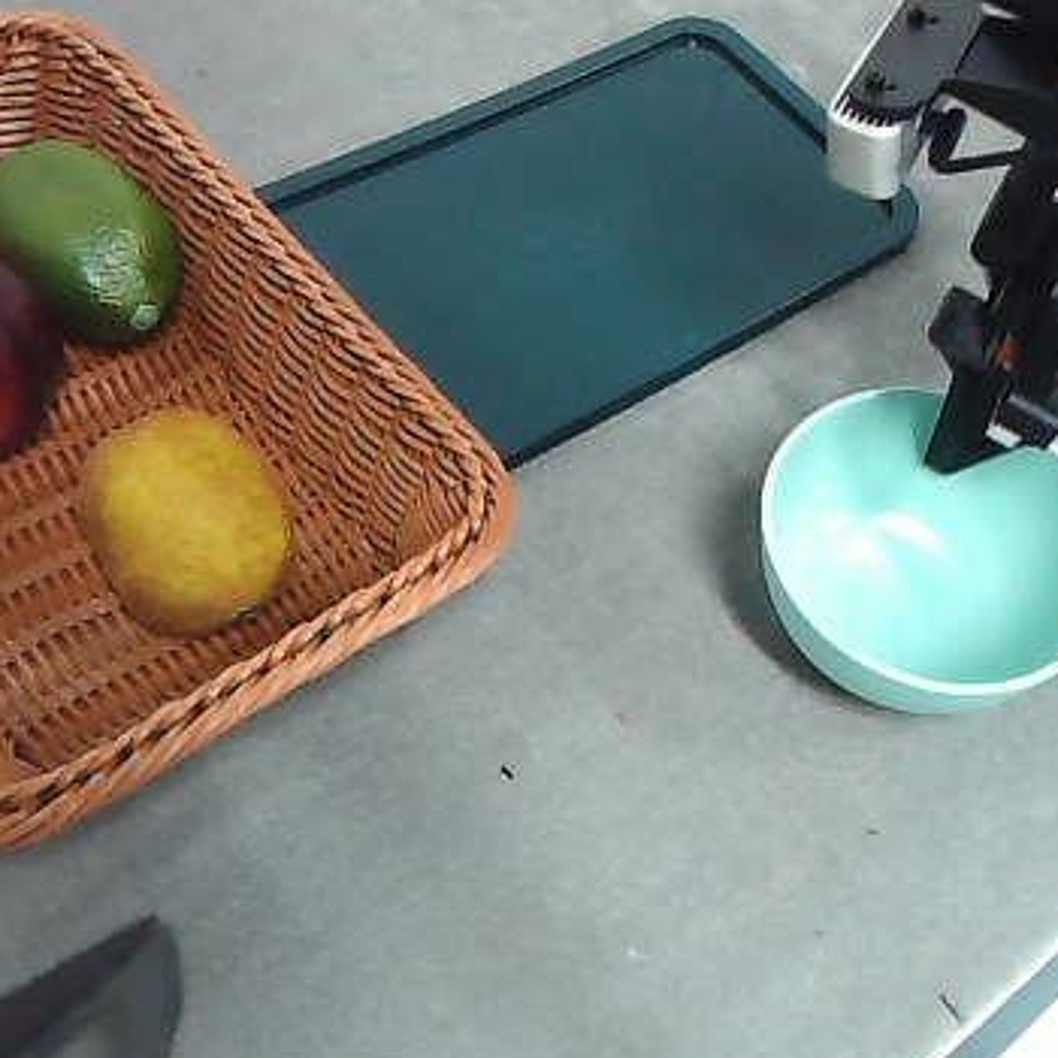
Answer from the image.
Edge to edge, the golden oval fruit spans 58 millimeters.
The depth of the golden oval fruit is 412 millimeters.
